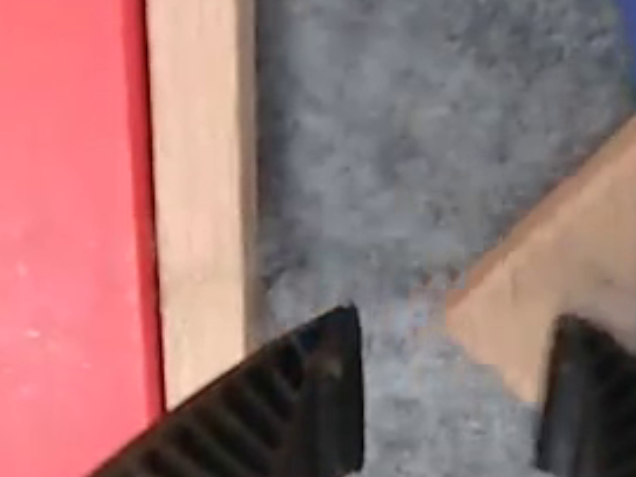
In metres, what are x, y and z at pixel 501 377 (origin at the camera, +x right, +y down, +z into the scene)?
(0.023, 0.017, 0.131)

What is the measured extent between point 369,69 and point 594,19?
0.99 inches

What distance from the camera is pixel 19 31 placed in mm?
110

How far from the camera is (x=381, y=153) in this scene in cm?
12.1

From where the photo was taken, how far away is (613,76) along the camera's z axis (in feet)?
0.371

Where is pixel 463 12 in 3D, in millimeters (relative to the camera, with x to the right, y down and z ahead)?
(16, -24, 113)

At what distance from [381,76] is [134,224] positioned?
3.1 cm

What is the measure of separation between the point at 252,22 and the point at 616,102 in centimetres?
4.1

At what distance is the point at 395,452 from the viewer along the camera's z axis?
0.138 metres

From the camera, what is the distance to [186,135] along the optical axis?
11.3 cm

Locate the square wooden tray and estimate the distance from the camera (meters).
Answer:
[198,36], 0.108 meters

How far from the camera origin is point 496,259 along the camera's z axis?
120mm

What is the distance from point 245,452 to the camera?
0.103 metres

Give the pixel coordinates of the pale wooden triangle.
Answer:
(569, 271)

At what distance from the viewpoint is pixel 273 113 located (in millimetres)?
121

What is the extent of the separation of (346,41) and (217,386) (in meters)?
0.039

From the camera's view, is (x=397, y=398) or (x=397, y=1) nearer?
(x=397, y=1)
